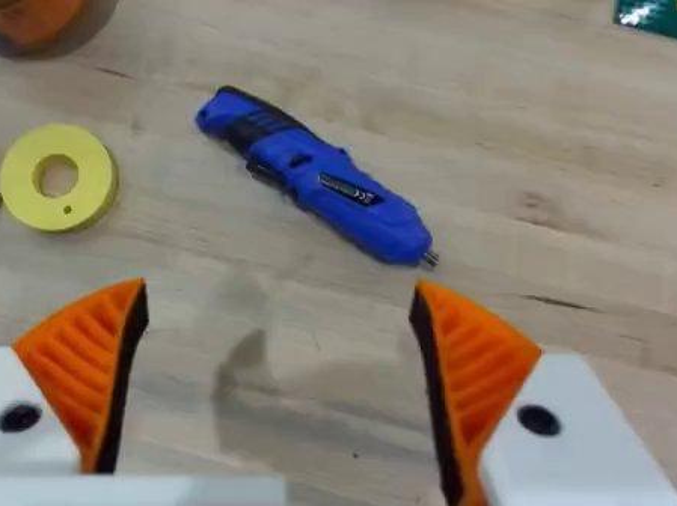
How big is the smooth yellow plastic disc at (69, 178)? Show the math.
Physical span ≈ 9.2 cm
Edges: (0, 178), (115, 178)
Span in the image = 115 - 0 = 115 px
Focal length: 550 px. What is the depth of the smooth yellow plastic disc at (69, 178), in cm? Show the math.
Distance from the camera = focal length × physical span / span in the image = 550 × 9.2 / 115 = 44.0 cm
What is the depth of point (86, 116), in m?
0.464
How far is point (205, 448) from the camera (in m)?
0.418
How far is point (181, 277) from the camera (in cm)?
44.0
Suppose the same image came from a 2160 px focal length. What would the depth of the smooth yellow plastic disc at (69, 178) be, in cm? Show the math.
Distance from the camera = focal length × physical span / span in the image = 2160 × 9.2 / 115 = 172.8 cm
